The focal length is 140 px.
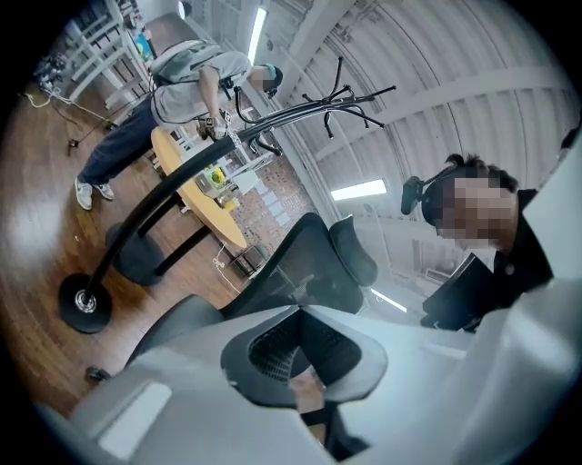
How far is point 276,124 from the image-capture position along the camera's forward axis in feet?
1.100

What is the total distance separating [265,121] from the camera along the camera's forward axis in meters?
0.321

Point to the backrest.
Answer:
(313, 260)

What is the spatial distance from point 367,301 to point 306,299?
14.284 feet

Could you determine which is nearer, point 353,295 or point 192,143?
point 353,295

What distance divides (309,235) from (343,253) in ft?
0.558

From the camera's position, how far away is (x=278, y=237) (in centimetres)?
282.2

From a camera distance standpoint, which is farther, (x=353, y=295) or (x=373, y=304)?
(x=373, y=304)

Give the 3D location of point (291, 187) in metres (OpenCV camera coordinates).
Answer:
(-0.045, -0.992, 2.756)

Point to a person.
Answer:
(177, 87)

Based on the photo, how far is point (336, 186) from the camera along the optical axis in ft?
8.854

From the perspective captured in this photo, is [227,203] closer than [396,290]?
Yes

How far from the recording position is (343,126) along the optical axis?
1.744m

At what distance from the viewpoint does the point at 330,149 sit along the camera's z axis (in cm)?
208.1

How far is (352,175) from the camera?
2171 millimetres

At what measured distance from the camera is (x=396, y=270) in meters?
2.543

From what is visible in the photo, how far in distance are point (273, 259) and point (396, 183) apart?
7.232ft

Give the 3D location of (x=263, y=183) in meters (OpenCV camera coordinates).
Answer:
(-0.591, -1.019, 2.541)

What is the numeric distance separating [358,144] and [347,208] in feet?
4.334
